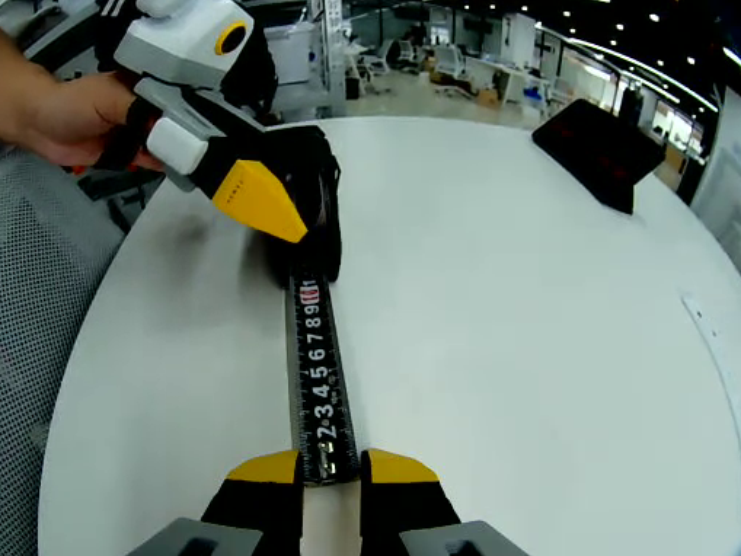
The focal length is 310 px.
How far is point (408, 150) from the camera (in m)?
0.336
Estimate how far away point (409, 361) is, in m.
0.156
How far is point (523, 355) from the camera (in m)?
0.152
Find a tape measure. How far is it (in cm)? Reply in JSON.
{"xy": [321, 414], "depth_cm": 11.8}
